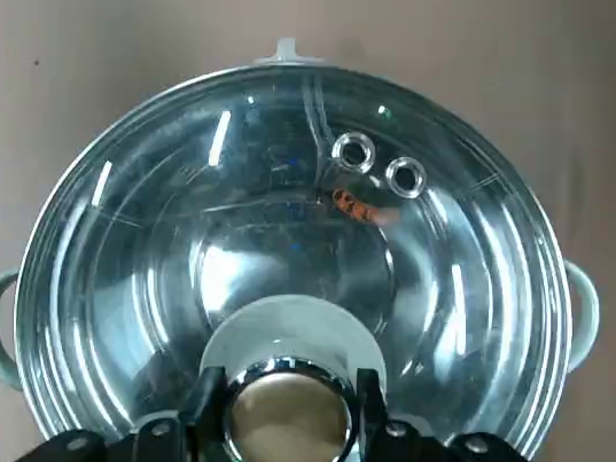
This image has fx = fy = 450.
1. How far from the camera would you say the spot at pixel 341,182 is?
27.6 centimeters
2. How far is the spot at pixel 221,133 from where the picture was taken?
23.4 centimeters
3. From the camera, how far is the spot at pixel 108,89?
31.7 centimeters
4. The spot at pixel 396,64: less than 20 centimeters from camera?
nope
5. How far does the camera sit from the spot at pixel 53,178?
32.6 centimeters
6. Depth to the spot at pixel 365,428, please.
11.2 centimeters
